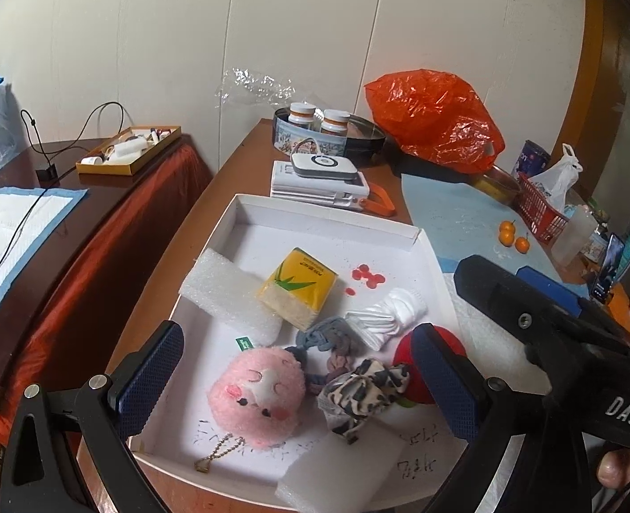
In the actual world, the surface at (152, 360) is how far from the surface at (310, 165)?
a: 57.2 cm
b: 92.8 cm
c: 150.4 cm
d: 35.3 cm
d: 35.3 cm
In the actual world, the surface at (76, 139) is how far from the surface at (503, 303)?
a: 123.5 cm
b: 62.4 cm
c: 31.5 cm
a: 123.5 cm
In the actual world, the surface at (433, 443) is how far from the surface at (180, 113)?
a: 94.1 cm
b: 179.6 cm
a: 94.1 cm
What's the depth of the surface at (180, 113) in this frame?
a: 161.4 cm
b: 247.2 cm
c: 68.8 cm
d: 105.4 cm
c: 68.8 cm
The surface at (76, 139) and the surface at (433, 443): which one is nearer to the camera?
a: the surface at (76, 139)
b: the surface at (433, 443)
b: the surface at (433, 443)
